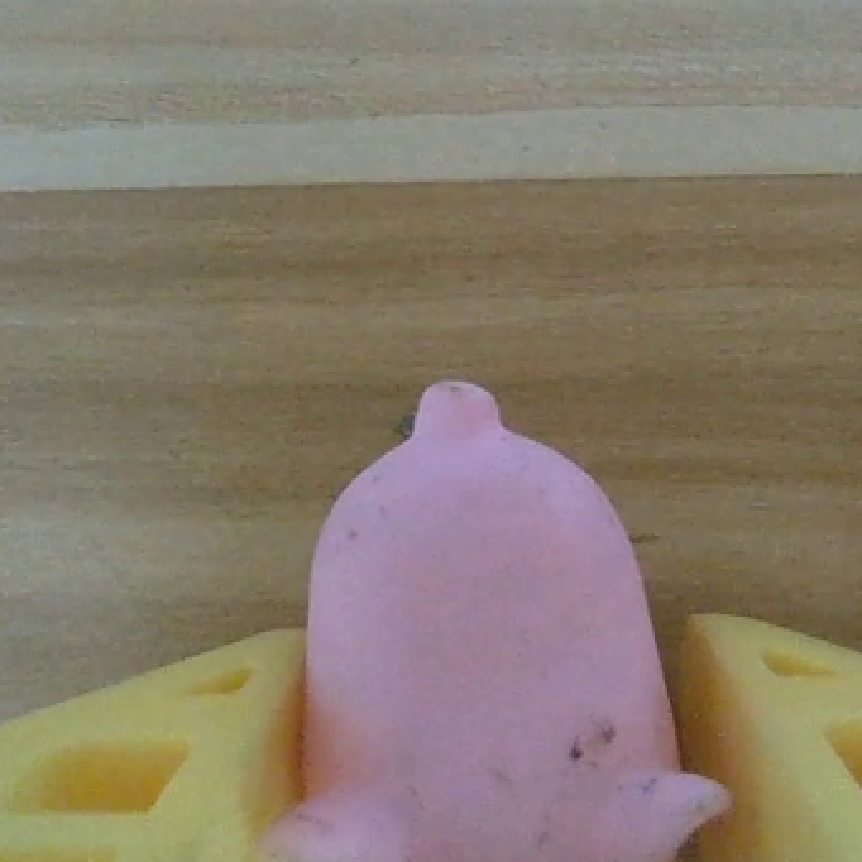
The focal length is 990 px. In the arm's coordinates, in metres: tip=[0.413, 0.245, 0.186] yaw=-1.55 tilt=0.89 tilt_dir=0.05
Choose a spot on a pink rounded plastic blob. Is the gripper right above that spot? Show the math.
Pink rounded plastic blob: at (476, 544)
Spot straight below the gripper: (507, 667)
Gap right in the image: about -0.002 m
Gap up in the image: about 0.007 m
Image right, in the arm's axes = (cos(yaw), sin(yaw)) = (cos(-1.55), sin(-1.55)) = (0.021, -1.000)
Image up, in the arm's axes = (-sin(yaw), cos(yaw)) = (1.000, 0.021)
Move = gap right * image right + gap up * image up = -0.002 * (0.021, -1.000) + 0.007 * (1.000, 0.021) = (0.007, 0.002) m
Target = tip + move = (0.413, 0.245) + (0.007, 0.002) = (0.420, 0.247) m
Length of the move = sqrt(0.007^2 + 0.002^2) = 0.007 m
Lined up (within 0.02 m)? 0.007 < 0.02, so yes
